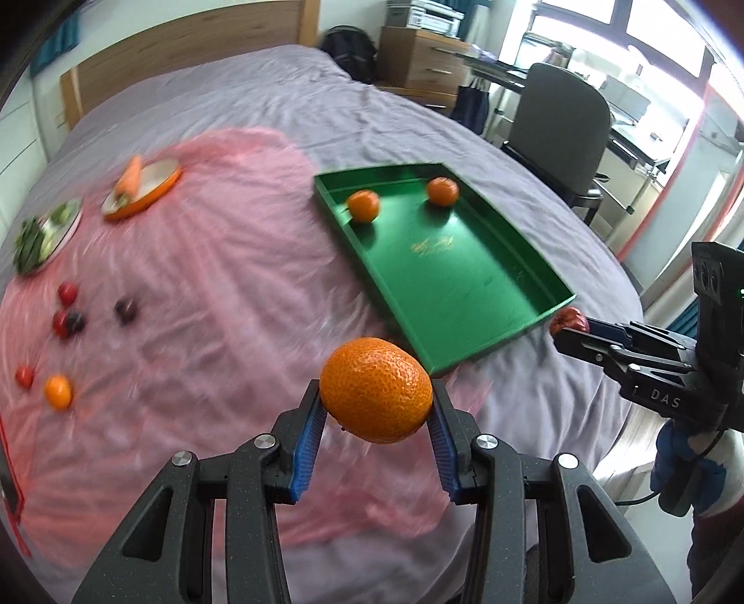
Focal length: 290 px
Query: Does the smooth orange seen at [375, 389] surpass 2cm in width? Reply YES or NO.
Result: YES.
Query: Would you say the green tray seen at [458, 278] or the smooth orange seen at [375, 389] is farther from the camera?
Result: green tray
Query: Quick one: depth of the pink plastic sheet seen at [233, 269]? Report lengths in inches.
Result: 10.5
